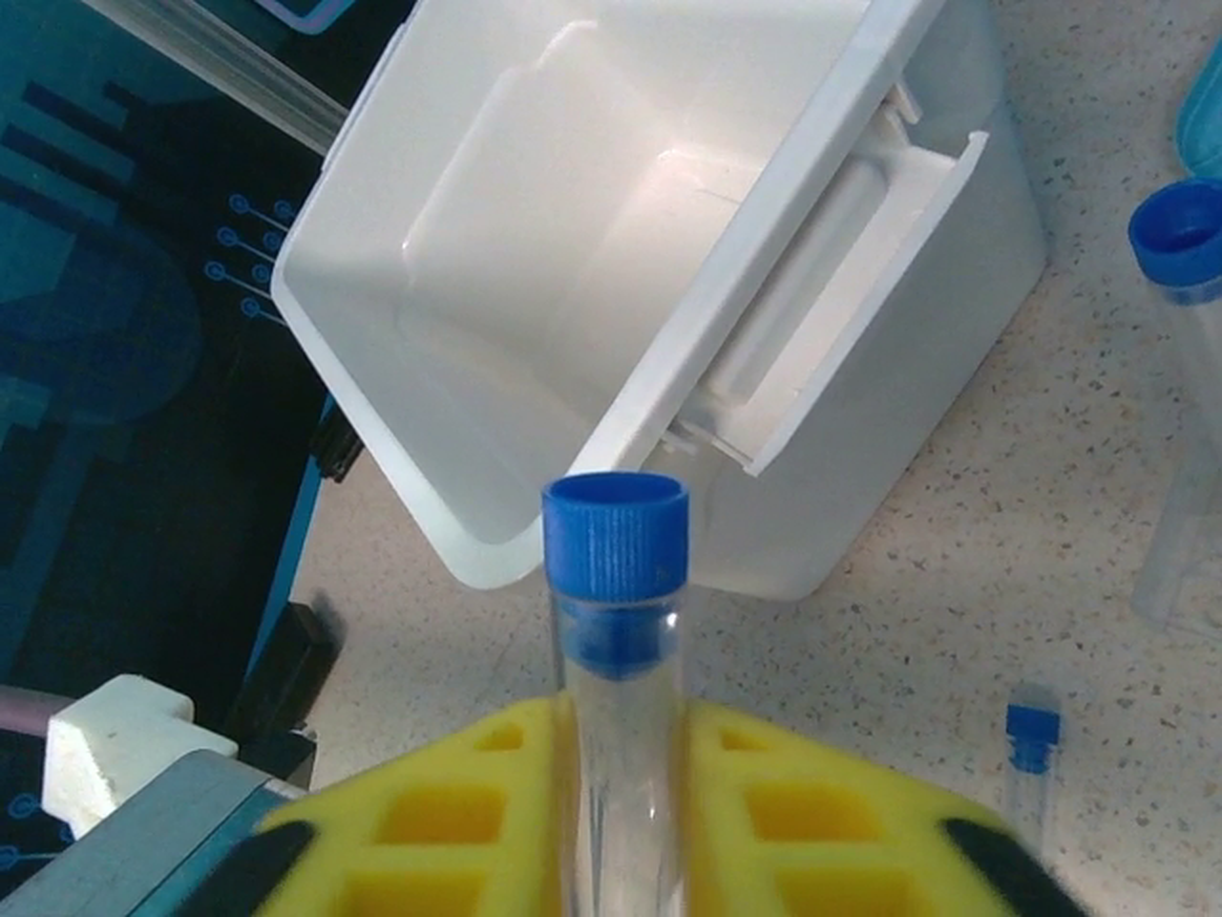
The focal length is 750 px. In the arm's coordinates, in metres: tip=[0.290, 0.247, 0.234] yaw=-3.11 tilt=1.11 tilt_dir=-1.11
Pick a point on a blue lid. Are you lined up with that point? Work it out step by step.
Blue lid: at (1177, 220)
Where the gripper would land if it went straight down: (1069, 814)
Error right in the picture ≈ 0.076 m
Error up in the picture ≈ 0.082 m
Picture right, in the arm's axes = (cos(yaw), sin(yaw)) = (cos(-3.11), sin(-3.11)) = (-1.000, -0.032)
Picture up, in the arm's axes = (-sin(yaw), cos(yaw)) = (0.032, -1.000)
Move = error right × picture right + error up × picture up = 0.076 × (-1.000, -0.032) + 0.082 × (0.032, -1.000) = (-0.073, -0.084) m
Target = tip + move = (0.290, 0.247) + (-0.073, -0.084) = (0.217, 0.163) m
Distance to move = √((-0.073)² + (-0.084)²) = 0.111 m
Lined up (within 0.02 m)? 0.111 ≥ 0.02, so no
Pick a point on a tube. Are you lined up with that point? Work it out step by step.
Tube: at (617, 524)
Where the gripper would land if it went straight down: (1069, 814)
Error right in the picture ≈ 0.020 m (measured parallel to the ground, though from here the point appears left of the landing spot)
Error up in the picture ≈ 0.016 m
Picture right, in the arm's axes = (cos(yaw), sin(yaw)) = (cos(-3.11), sin(-3.11)) = (-1.000, -0.032)
Picture up, in the arm's axes = (-sin(yaw), cos(yaw)) = (0.032, -1.000)
Move = error right × picture right + error up × picture up = 0.020 × (-1.000, -0.032) + 0.016 × (0.032, -1.000) = (-0.019, -0.017) m
Target = tip + move = (0.290, 0.247) + (-0.019, -0.017) = (0.271, 0.230) m
Distance to move = √((-0.019)² + (-0.017)²) = 0.025 m
Lined up (within 0.02 m)? 0.025 ≥ 0.02, so no
